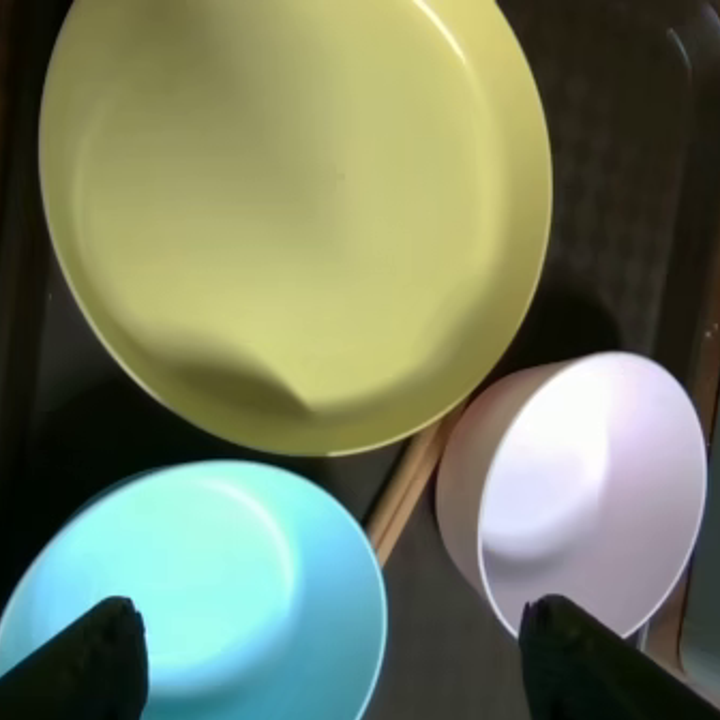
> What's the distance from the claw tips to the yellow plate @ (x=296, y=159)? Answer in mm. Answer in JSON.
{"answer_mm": 187}
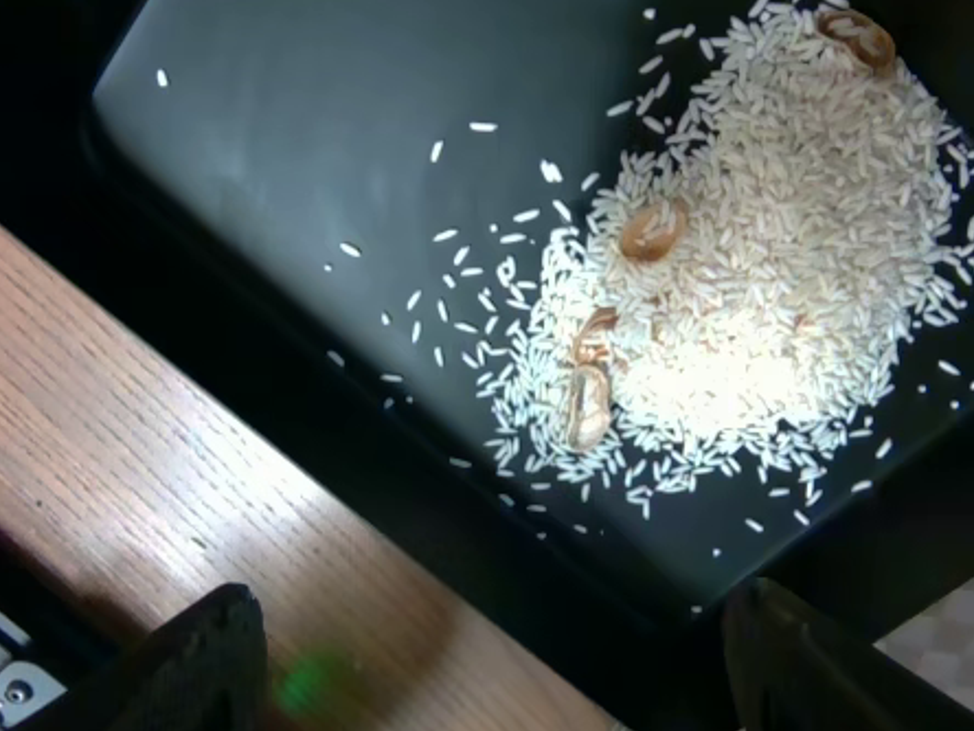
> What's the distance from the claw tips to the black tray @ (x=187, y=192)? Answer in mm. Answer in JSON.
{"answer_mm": 164}
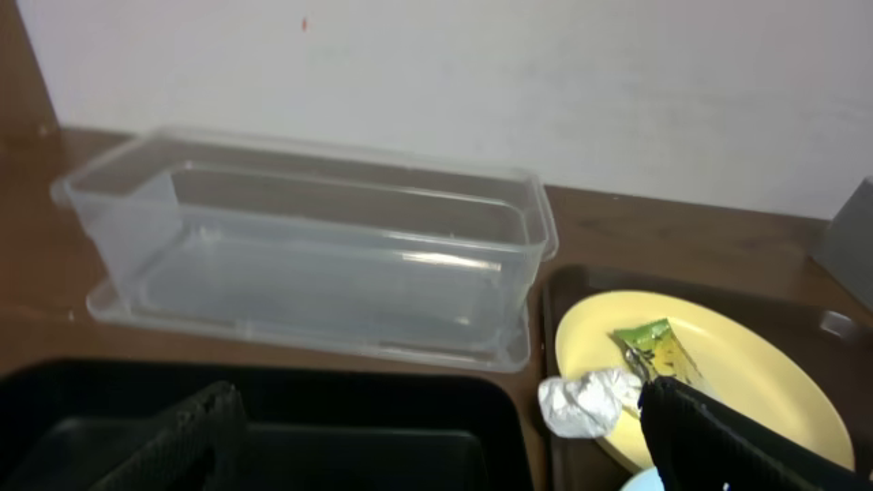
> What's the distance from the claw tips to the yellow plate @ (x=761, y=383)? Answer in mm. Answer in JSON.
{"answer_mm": 335}
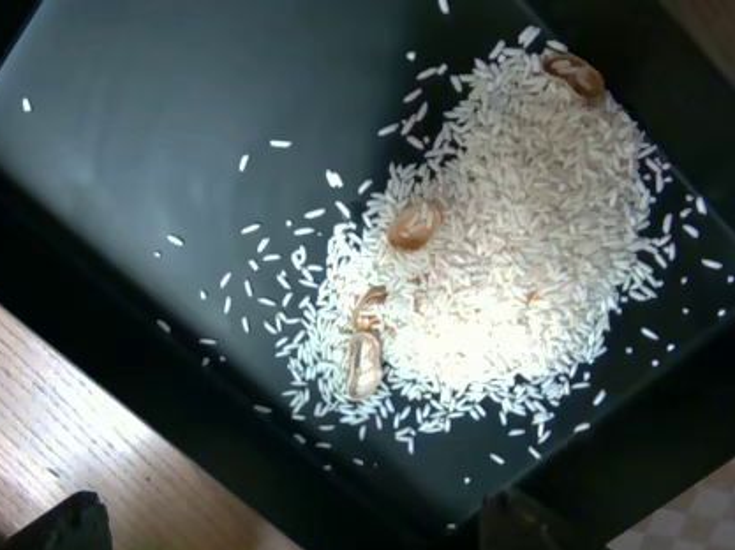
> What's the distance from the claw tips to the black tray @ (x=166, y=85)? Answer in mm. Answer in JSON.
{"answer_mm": 154}
